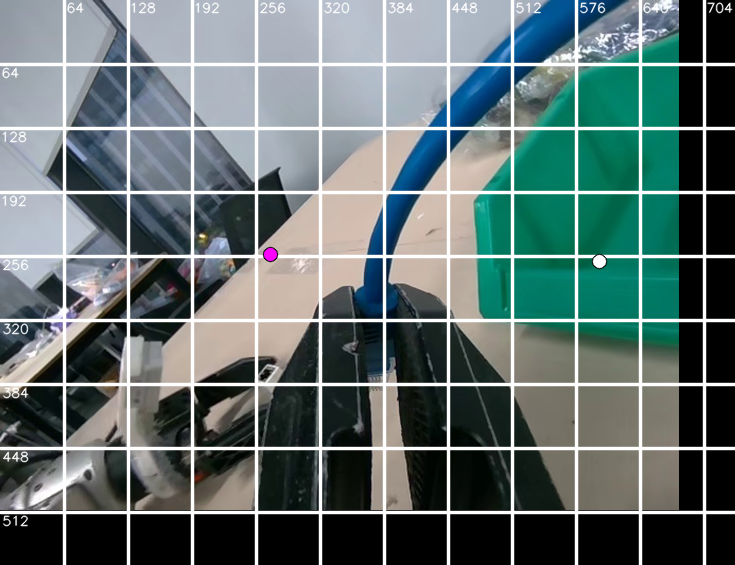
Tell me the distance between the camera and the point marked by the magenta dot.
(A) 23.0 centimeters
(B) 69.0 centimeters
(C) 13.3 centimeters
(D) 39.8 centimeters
B
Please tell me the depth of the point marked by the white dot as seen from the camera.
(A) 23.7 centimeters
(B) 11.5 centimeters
A
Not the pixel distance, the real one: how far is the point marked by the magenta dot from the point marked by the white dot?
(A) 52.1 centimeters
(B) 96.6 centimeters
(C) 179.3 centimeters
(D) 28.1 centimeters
A
